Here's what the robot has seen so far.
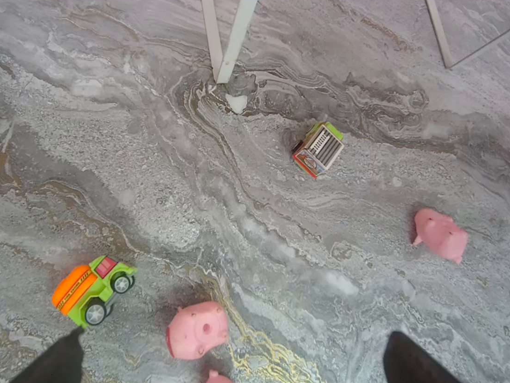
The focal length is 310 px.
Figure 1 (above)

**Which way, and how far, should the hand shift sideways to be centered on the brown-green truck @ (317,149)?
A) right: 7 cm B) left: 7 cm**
A

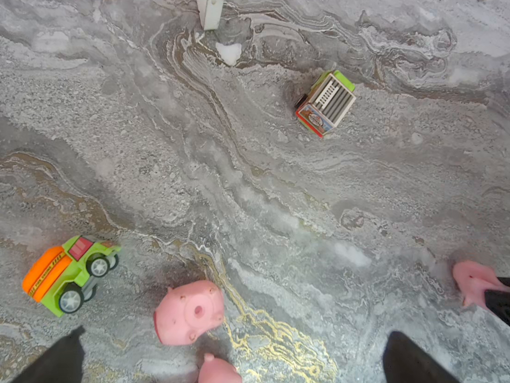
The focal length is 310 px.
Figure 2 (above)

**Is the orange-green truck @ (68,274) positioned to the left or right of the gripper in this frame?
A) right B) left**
B

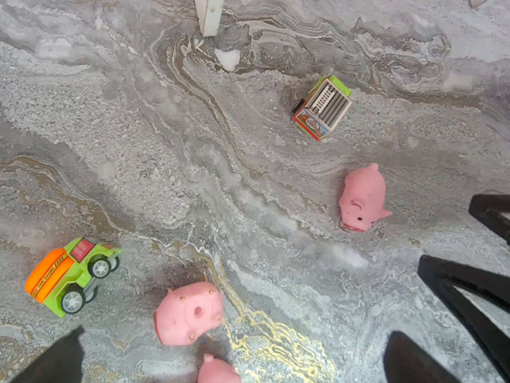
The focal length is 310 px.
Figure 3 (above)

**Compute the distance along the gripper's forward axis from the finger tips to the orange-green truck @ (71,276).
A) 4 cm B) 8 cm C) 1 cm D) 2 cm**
B

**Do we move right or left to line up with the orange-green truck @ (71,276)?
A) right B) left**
B

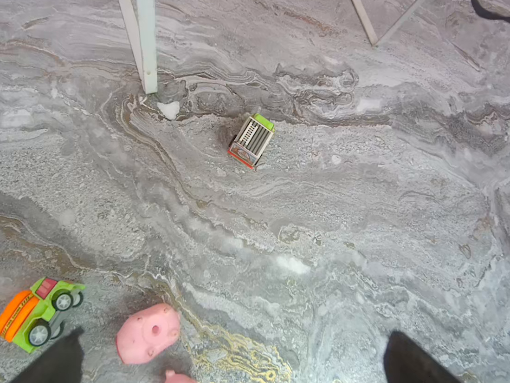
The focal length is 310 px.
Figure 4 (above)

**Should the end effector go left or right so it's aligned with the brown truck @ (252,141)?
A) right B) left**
A

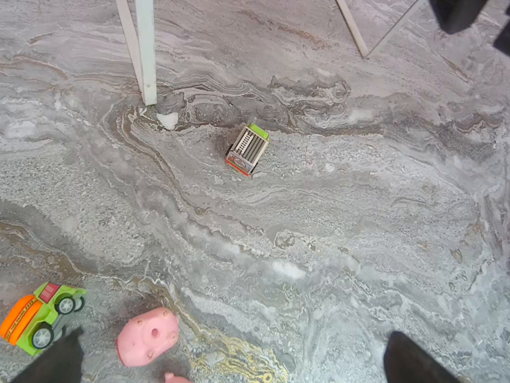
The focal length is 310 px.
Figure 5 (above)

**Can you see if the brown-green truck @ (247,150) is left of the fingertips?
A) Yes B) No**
B

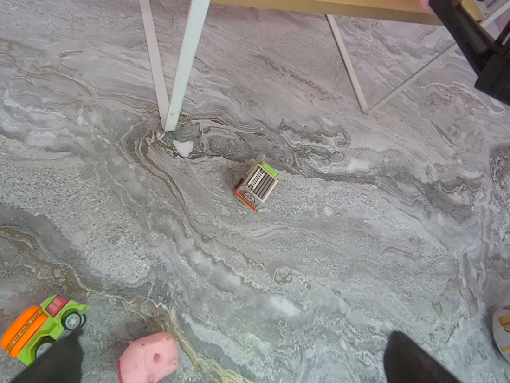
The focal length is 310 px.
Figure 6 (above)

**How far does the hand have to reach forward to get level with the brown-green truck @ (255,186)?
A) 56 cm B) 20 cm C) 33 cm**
B

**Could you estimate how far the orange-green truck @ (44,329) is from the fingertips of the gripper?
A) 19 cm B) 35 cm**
A

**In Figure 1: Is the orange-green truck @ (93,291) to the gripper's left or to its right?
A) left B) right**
A

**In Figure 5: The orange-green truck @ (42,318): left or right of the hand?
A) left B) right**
A

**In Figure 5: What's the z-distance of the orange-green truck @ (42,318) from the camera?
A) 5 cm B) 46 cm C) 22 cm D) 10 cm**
C

